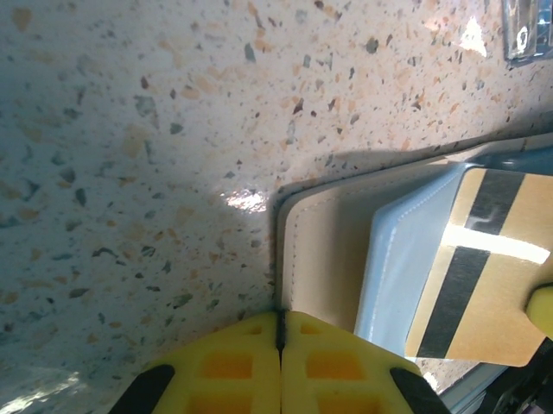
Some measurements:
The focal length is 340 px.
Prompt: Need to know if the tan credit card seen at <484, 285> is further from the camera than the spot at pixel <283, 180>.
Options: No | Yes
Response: Yes

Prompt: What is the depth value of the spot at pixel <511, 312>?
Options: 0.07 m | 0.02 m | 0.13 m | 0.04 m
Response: 0.13 m

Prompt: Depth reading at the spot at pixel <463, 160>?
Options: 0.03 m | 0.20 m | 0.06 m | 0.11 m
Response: 0.11 m

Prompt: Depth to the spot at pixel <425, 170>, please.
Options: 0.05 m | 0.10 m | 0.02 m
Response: 0.10 m

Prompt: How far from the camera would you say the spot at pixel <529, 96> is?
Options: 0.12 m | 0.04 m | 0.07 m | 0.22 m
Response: 0.12 m

